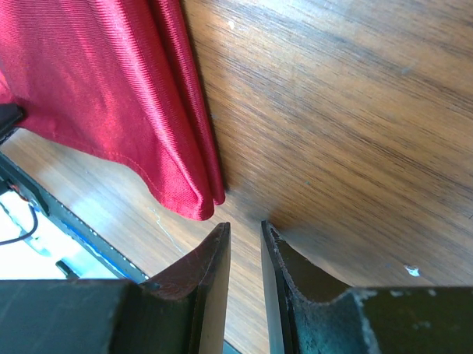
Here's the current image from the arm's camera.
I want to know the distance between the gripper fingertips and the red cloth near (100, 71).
roughly 9.8cm
